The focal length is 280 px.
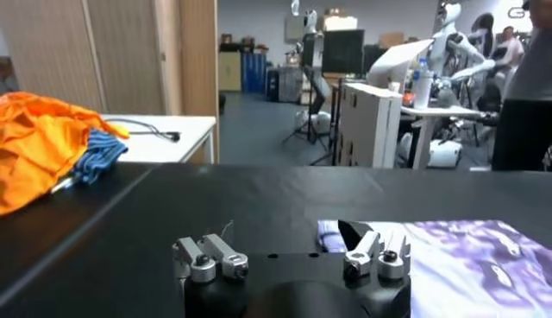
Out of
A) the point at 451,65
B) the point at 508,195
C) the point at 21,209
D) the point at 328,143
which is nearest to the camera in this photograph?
the point at 21,209

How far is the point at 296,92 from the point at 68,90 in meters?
4.73

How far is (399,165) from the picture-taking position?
2.83 metres

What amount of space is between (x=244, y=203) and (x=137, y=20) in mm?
1707

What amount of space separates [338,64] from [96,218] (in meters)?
2.07

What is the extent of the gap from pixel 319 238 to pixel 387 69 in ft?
8.12

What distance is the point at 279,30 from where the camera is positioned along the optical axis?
6260 millimetres

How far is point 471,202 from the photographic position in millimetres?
561

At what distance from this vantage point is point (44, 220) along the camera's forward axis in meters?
0.47

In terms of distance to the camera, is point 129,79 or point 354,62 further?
point 354,62

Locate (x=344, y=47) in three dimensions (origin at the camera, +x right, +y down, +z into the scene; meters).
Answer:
(0.513, -0.851, 2.132)

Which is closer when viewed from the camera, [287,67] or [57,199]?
[57,199]

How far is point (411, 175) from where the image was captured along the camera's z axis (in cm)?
67.6

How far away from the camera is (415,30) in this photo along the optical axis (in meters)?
5.94

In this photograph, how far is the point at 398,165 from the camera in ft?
9.29

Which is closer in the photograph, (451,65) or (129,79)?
(129,79)

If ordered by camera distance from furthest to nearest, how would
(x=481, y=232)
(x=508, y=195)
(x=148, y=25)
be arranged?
(x=148, y=25) → (x=508, y=195) → (x=481, y=232)

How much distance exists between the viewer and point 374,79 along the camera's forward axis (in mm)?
2727

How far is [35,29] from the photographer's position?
175.7 cm

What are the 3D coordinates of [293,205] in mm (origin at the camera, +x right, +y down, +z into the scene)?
(32, 85, 541)

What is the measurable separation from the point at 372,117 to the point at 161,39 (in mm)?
1347

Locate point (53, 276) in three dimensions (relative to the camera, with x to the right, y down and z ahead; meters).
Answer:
(-0.287, 0.149, 0.361)

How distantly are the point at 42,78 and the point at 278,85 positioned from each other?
4.89 metres
